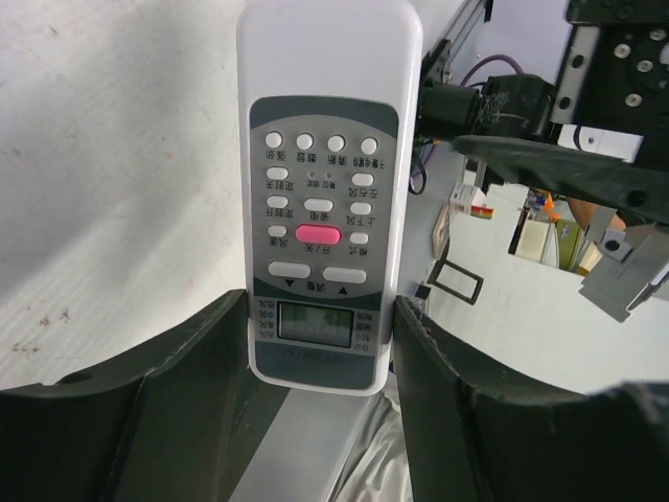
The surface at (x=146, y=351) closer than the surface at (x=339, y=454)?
Yes
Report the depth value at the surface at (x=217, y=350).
I'd estimate 11.1 centimetres.
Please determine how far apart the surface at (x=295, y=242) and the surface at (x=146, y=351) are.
Just about 5.8 centimetres.
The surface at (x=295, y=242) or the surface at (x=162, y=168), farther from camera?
The surface at (x=162, y=168), I'd say.
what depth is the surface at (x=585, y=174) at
About 17.3 centimetres.
